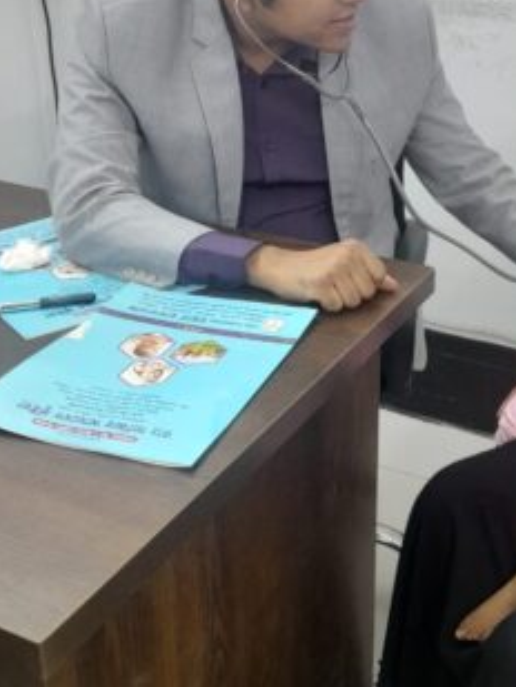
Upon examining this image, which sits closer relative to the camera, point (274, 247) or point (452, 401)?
point (274, 247)

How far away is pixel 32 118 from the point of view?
2721mm

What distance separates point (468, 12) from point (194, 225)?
3.86ft

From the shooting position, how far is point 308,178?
151cm

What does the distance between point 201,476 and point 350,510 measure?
1.60 ft

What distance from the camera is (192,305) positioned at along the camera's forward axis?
1.14 metres

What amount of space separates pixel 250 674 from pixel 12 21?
1.92m

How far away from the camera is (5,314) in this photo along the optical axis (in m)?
1.15

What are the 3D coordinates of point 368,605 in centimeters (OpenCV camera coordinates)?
(16, 37, 147)

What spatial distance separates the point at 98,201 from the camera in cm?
128

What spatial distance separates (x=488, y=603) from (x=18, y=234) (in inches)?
29.8

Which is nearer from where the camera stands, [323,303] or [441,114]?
[323,303]

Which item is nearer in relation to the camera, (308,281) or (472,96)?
(308,281)

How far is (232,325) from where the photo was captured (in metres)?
1.10

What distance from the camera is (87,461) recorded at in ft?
2.98

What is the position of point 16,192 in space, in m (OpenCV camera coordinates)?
(-0.35, -0.22, 1.49)

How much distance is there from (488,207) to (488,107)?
720mm

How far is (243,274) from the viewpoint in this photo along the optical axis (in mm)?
1182

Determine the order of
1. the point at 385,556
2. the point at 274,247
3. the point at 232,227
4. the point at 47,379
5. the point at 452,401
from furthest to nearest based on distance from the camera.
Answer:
the point at 452,401
the point at 385,556
the point at 232,227
the point at 274,247
the point at 47,379

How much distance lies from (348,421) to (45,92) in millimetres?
1788

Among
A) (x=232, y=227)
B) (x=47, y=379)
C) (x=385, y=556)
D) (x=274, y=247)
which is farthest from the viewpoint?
(x=385, y=556)

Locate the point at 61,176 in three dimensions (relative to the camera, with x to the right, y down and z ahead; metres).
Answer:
(-0.26, -0.22, 1.34)

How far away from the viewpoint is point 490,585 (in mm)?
1333
